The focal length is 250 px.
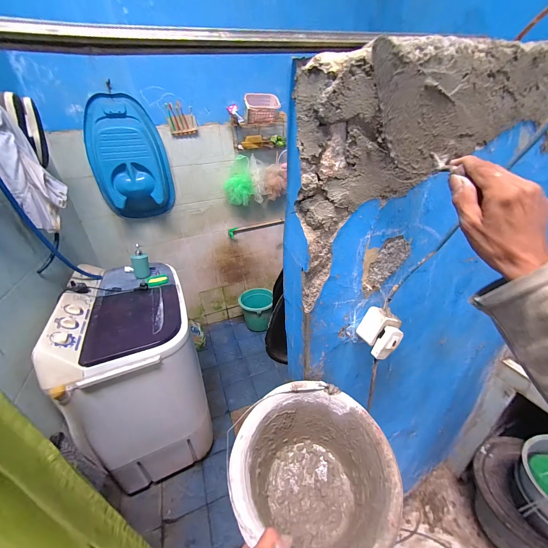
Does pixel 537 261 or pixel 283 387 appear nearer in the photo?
pixel 537 261

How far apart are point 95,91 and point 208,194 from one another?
80.9cm

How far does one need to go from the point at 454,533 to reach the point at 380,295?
55.64 inches

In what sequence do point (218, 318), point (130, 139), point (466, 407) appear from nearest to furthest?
point (466, 407), point (130, 139), point (218, 318)

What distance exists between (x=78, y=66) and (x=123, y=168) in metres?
0.534

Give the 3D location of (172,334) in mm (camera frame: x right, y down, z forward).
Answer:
(-404, 238, 986)

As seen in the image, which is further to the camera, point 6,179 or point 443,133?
point 6,179

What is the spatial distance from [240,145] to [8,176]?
4.079 feet

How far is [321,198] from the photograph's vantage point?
0.357 m

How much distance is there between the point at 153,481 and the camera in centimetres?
126.6

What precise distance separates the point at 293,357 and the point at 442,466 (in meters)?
1.391

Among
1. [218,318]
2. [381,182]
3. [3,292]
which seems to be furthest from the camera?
[218,318]

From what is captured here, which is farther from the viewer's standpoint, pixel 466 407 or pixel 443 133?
pixel 466 407

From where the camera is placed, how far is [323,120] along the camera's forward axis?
1.005 feet

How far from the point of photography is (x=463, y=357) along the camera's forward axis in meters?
0.788

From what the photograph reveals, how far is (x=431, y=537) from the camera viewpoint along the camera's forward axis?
3.608 feet

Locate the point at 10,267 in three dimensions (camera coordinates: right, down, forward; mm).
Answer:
(-934, -22, 882)

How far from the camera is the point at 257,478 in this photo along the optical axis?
432mm

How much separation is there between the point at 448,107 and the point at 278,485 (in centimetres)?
66.7

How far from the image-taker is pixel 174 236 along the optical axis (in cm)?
189.0

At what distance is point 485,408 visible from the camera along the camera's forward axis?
3.446 feet

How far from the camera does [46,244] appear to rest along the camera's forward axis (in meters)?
1.041

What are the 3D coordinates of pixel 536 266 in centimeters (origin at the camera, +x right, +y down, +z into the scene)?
(26.7, -0.8, 25.2)
